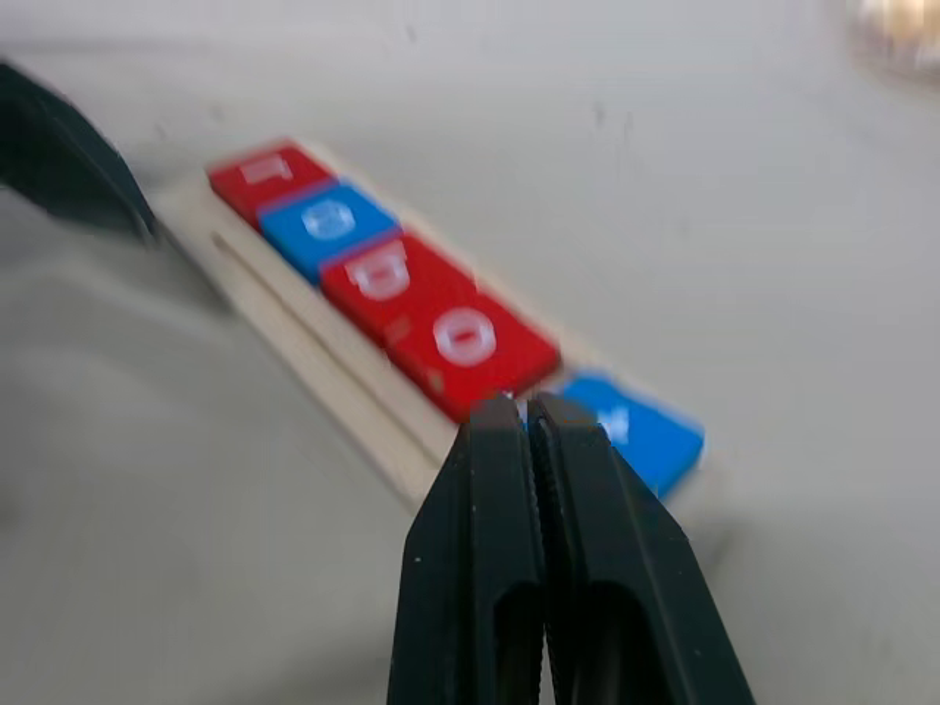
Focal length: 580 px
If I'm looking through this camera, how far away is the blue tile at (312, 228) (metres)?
0.168 m, roughly.

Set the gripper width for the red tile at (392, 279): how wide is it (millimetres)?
Something like 31 mm.

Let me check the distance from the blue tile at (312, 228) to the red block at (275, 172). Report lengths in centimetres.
The distance is about 3.3 cm.

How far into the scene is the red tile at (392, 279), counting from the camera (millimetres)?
Estimated at 153 mm.

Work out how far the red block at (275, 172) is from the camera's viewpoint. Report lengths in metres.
0.186 m or so.

